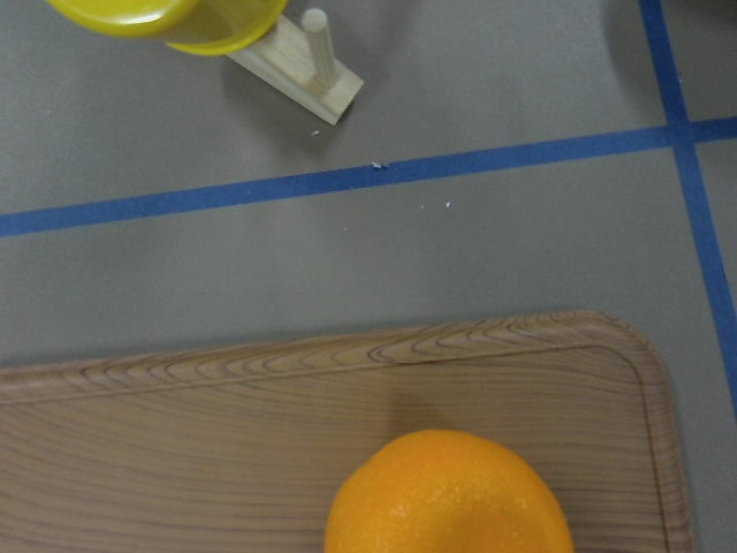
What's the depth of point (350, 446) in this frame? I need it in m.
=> roughly 0.206 meters
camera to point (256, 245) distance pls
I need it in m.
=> roughly 0.234 meters
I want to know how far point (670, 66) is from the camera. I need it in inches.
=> roughly 9.5 inches
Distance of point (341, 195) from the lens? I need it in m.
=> roughly 0.236 meters
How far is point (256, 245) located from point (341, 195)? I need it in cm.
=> roughly 4.4 centimeters
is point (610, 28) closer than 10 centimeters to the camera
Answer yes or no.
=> no
